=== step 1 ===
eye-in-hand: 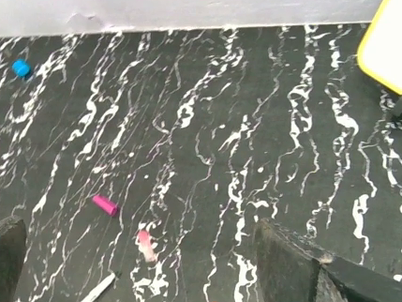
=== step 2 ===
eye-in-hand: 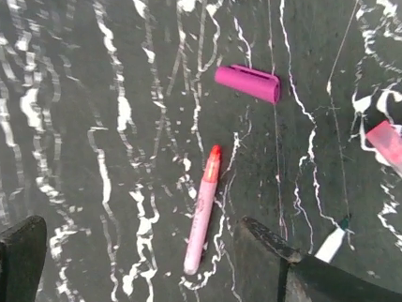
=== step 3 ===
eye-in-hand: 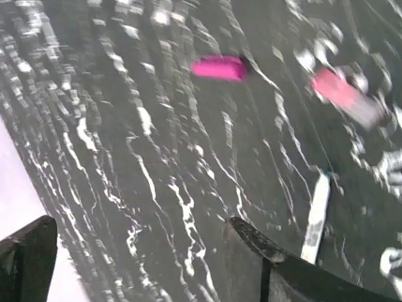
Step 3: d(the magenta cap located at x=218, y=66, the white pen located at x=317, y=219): 12 centimetres.
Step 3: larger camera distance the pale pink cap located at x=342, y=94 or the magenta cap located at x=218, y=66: The magenta cap.
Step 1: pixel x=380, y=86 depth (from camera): 55 centimetres.
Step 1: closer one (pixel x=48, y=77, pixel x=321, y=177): Pixel x=321, y=177.
